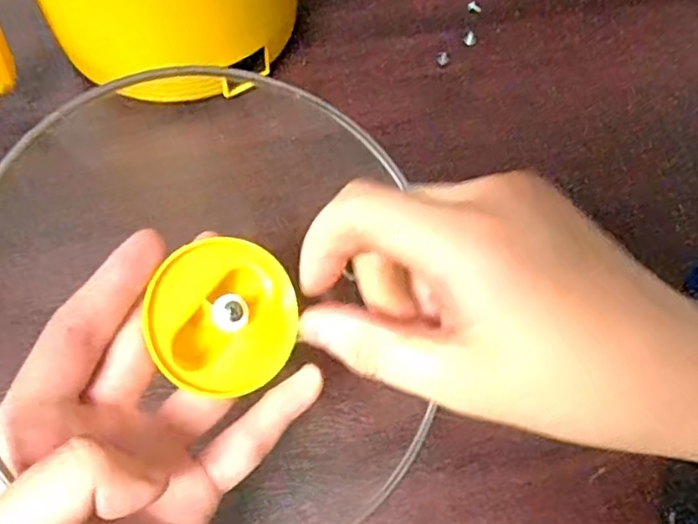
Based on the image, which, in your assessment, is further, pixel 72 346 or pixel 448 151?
pixel 448 151

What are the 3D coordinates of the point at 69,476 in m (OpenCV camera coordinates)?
(-0.071, 0.055, 0.163)

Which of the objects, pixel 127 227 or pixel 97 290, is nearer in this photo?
pixel 97 290

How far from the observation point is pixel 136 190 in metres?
0.407

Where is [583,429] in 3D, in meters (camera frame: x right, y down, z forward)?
(0.069, 0.050, 0.189)

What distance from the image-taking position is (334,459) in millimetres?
304

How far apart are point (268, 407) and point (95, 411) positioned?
0.183 ft

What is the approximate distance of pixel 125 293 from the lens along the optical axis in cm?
20.9

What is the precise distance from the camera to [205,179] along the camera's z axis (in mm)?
420

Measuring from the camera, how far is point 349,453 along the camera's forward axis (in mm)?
304

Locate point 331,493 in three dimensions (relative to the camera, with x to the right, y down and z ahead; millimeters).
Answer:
(-8, 107, 296)

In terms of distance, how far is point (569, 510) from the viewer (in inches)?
11.54

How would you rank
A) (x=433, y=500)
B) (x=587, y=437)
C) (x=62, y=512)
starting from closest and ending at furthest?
(x=62, y=512) < (x=587, y=437) < (x=433, y=500)

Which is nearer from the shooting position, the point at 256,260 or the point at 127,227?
the point at 256,260

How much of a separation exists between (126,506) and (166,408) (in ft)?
0.162

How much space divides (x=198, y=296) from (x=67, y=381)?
2.02 inches

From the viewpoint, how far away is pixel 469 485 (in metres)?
0.304

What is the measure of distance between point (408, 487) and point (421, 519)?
0.015 metres

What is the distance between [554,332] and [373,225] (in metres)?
0.061

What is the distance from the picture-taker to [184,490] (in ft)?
0.694

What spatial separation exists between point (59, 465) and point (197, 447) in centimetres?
6.0

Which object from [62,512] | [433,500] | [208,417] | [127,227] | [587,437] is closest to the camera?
[62,512]

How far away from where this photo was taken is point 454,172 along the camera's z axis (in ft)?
1.407
